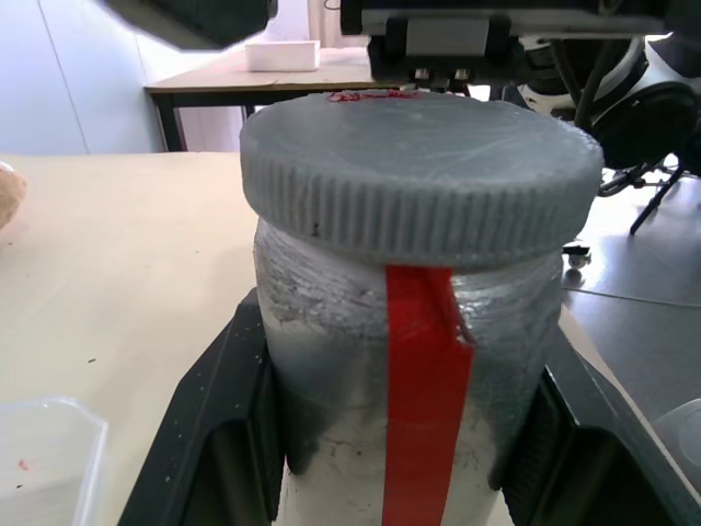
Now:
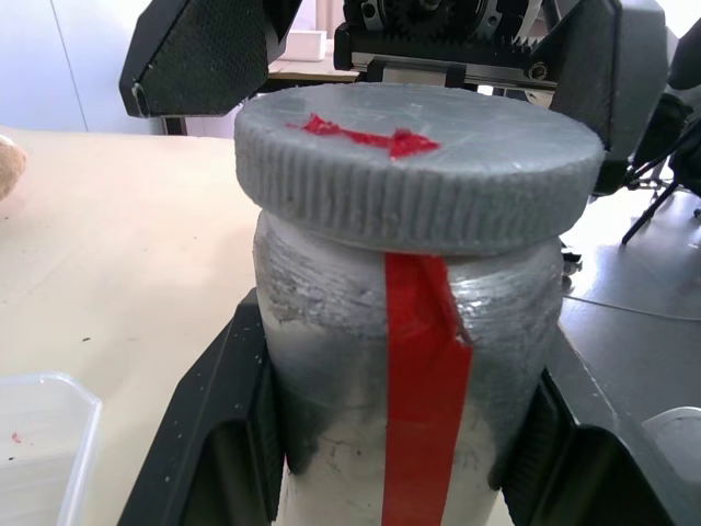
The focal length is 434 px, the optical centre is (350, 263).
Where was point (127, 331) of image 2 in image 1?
[132, 350]
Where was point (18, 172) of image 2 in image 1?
[18, 197]
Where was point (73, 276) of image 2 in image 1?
[77, 298]
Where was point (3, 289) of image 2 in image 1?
[8, 315]
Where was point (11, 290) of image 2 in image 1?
[15, 316]
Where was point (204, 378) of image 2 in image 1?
on the gripper
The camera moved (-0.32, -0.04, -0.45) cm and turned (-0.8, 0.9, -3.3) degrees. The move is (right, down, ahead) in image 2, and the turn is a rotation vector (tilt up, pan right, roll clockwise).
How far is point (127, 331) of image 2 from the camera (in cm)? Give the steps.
In image 1: (132, 350)
Lens distortion: small
With the camera's turn undone = (132, 350) rotated by (0.8, -0.9, 3.3) degrees = (119, 331)
Disparity in x = 119 − 127 = -8 px, too small to triangulate
Depth ≈ 28.8 cm
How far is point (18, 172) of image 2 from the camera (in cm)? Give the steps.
In image 1: (18, 197)
Lens distortion: too large to triangulate
Depth ≈ 39.2 cm
